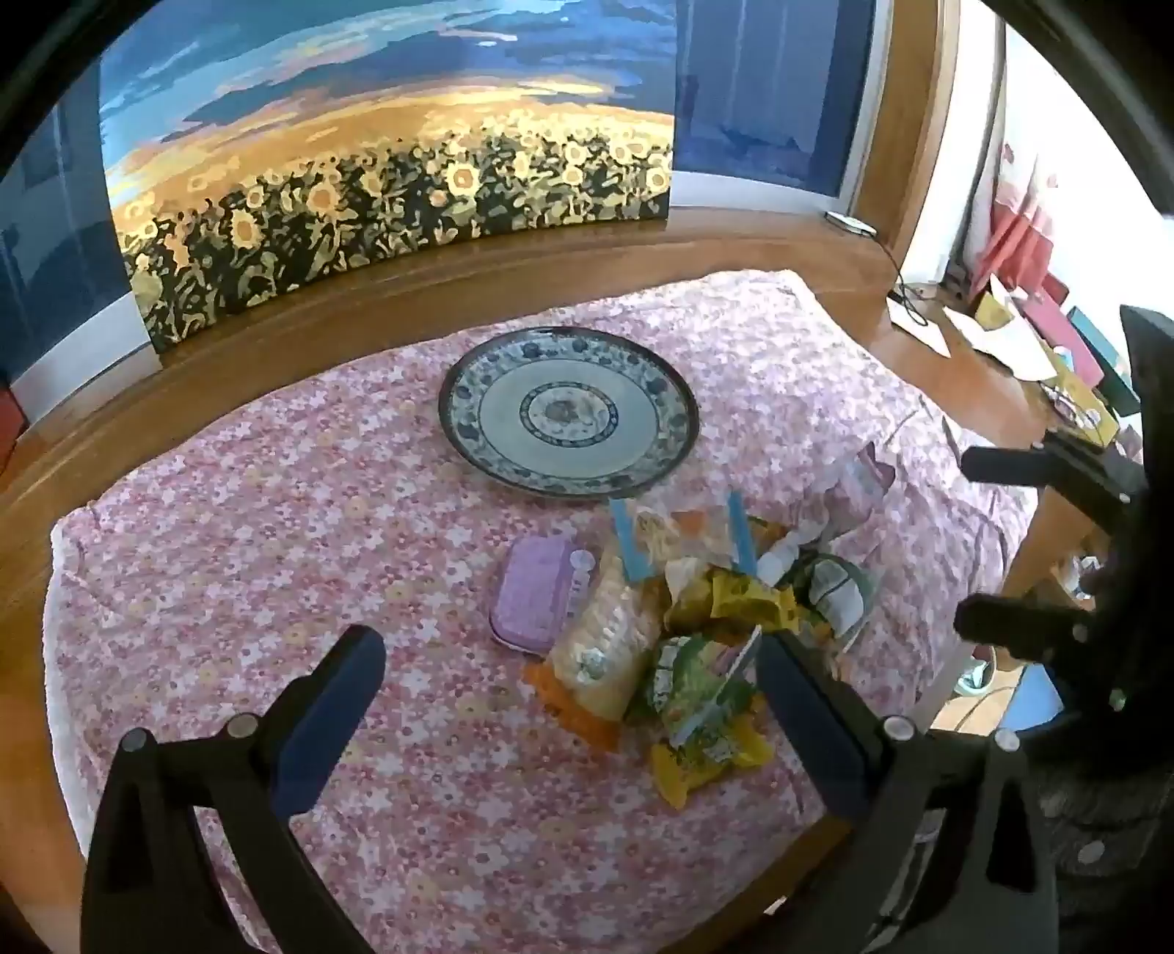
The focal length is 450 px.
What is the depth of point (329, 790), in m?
0.15
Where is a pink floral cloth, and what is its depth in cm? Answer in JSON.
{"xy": [462, 826], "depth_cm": 14.3}
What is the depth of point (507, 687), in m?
0.19
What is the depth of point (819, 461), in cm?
29.3
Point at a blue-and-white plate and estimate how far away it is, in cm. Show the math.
Position in the image: (560, 412)
Endpoints: (439, 413), (697, 413)
Size in the image = 697 - 439 = 258 px
Actual size ≈ 17.5 cm
Depth = focal length · actual size / size in the image = 450 · 17.5 / 258 = 30.5 cm
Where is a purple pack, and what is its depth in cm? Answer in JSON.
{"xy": [544, 588], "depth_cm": 20.9}
